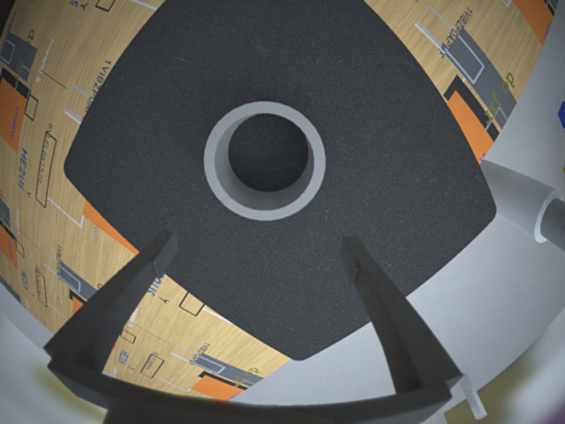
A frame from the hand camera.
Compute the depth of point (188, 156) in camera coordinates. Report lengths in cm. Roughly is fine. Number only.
23
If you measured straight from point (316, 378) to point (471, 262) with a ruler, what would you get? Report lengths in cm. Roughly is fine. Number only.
156
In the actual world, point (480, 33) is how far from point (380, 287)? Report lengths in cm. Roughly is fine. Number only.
31
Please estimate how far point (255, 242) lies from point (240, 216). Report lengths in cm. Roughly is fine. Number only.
3
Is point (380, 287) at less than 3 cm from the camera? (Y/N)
N
